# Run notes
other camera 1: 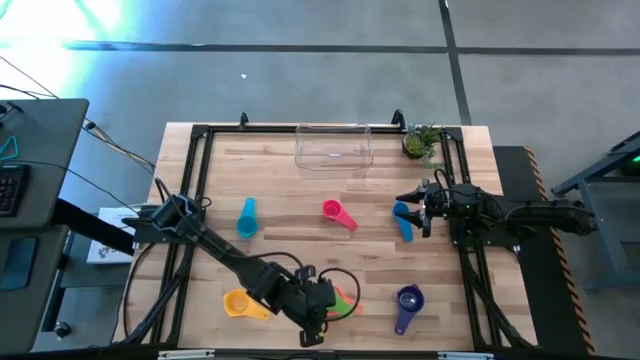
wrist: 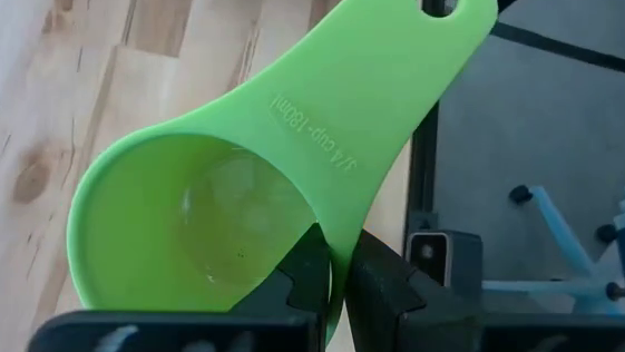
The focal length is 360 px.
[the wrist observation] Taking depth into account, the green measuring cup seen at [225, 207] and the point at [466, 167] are 1262 millimetres apart.
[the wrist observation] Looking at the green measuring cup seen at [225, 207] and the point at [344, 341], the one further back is the point at [344, 341].
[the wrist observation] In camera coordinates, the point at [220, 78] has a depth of 257 millimetres.
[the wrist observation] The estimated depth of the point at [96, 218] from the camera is 101 millimetres.
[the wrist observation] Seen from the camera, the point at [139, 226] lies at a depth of 114 millimetres.
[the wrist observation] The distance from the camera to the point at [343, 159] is 84 millimetres.
